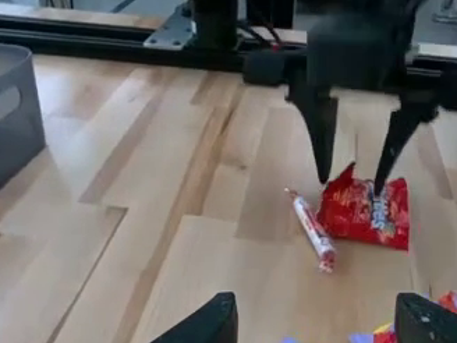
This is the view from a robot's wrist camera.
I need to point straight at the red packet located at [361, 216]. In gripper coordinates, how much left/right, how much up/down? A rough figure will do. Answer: right 5cm and down 5cm
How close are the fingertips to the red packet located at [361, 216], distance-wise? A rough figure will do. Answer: 24cm
